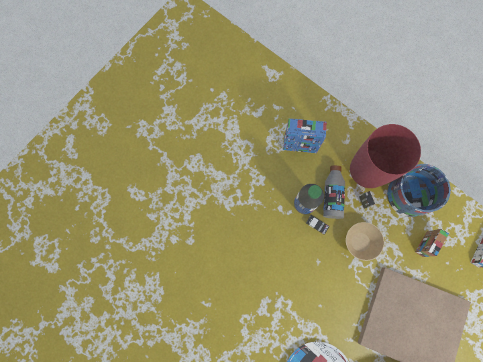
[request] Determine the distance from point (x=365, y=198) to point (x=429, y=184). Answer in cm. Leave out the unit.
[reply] 18.9
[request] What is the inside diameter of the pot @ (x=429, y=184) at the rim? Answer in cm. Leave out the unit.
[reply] 11.3
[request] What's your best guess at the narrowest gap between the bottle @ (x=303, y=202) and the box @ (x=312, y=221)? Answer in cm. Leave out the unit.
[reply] 0.6
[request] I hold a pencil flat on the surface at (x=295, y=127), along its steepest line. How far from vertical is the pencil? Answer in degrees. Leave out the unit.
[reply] 90
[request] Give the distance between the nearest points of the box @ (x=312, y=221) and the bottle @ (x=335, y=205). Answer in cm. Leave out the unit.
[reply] 1.3
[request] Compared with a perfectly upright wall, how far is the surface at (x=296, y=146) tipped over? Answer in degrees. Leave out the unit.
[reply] 0
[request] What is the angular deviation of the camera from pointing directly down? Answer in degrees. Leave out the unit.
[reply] 12
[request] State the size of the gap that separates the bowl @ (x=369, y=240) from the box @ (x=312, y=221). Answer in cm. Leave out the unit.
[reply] 4.9
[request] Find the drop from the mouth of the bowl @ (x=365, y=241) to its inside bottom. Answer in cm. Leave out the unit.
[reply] 4.1
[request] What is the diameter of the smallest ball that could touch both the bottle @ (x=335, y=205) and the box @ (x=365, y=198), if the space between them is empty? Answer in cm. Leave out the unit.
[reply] 4.4
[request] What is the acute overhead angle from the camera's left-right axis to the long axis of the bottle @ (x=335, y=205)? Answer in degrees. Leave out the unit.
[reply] 85
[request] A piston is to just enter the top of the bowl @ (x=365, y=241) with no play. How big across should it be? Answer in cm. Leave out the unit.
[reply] 9.4
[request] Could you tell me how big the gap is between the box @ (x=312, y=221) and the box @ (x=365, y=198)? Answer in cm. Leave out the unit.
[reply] 10.9
